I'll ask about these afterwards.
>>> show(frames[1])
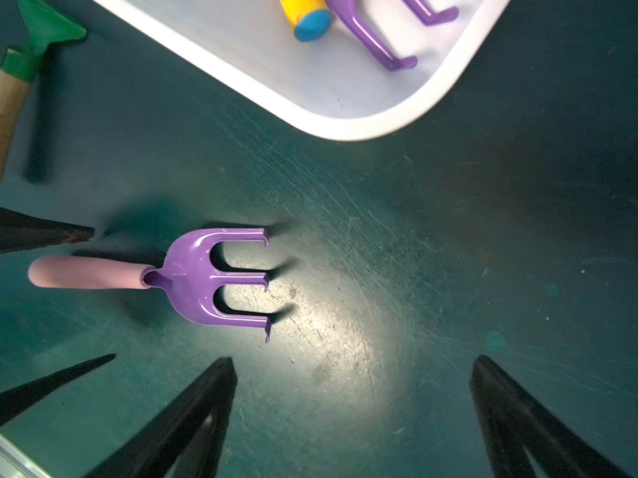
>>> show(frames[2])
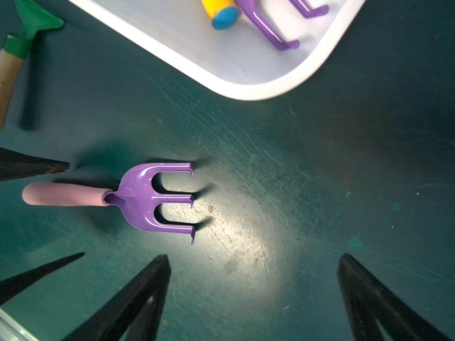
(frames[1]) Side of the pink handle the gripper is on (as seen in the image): right
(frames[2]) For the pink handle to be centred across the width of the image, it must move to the right.
